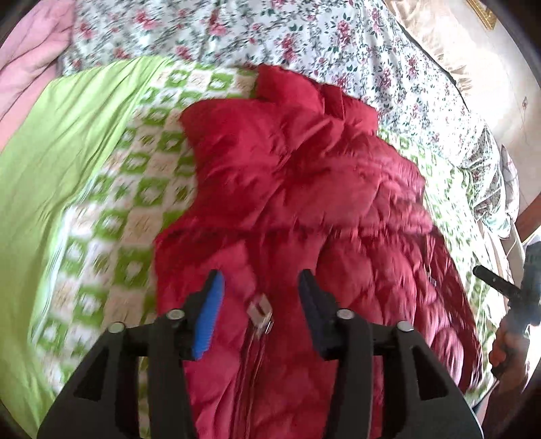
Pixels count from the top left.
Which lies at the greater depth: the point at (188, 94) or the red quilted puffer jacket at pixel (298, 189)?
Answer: The more distant is the point at (188, 94).
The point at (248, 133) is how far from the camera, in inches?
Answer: Estimated at 8.6 in.
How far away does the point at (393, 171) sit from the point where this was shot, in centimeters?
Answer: The camera is 27.7 cm from the point at (393, 171).
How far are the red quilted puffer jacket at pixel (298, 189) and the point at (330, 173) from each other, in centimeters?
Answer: My estimate is 5.0 cm.
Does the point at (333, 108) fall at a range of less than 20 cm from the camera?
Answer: nope
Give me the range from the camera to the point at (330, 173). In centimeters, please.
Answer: About 23.3 cm from the camera.
